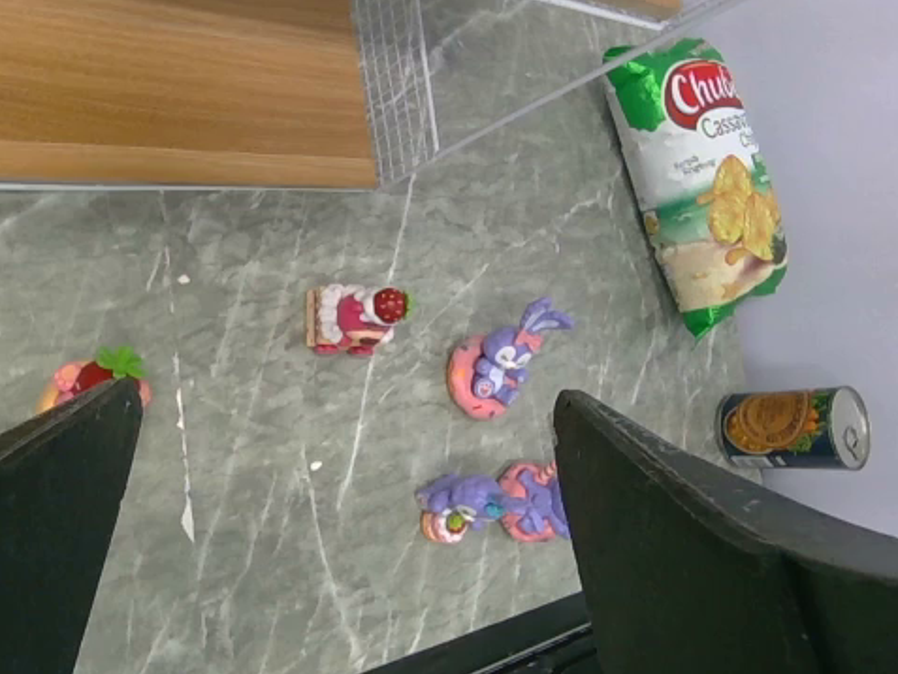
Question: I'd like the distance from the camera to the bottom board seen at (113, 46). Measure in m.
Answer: 0.422

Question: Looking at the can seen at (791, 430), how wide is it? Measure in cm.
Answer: 7.0

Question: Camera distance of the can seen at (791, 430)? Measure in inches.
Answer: 25.9

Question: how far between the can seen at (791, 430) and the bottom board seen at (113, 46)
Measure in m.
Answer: 0.632

